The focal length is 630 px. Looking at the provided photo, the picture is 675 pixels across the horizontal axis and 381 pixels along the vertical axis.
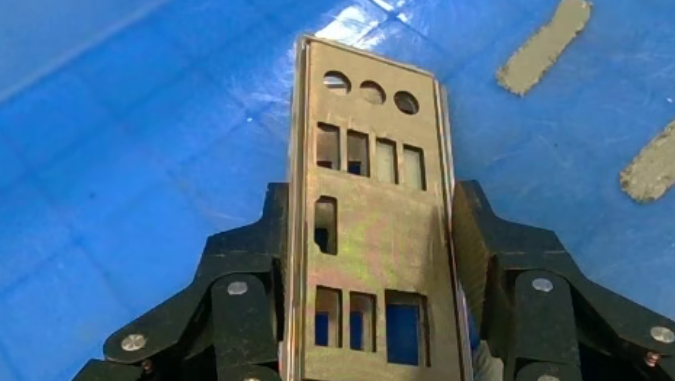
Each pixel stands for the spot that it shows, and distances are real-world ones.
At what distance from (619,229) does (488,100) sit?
5.3cm

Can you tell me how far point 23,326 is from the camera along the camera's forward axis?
16.6 centimetres

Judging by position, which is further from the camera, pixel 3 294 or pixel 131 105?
pixel 131 105

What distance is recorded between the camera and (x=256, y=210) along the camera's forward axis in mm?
177

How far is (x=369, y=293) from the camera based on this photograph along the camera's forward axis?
144 mm

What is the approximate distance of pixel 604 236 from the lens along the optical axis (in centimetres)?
16.6

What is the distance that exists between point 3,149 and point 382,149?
0.119 m

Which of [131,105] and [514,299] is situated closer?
[514,299]

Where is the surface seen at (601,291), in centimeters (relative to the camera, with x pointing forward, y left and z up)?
(11.7, -4.9, -1.9)

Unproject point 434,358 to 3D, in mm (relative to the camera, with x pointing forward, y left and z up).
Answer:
(141, -22, -38)

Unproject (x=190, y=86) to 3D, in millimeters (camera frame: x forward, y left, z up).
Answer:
(202, 47, 33)

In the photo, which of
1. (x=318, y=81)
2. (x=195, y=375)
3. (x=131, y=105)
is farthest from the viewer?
(x=131, y=105)

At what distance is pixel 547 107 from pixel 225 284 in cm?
11.7

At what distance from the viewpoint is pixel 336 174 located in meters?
0.159

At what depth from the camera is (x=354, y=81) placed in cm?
17.7

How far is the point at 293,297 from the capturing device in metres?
0.137

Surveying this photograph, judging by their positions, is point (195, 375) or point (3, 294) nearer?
point (195, 375)

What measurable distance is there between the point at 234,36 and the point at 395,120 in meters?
0.069

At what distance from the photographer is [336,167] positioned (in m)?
0.163

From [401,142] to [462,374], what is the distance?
0.208ft

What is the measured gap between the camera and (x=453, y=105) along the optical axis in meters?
0.191

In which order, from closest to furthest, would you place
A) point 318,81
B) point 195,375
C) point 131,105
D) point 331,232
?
point 195,375 < point 331,232 < point 318,81 < point 131,105
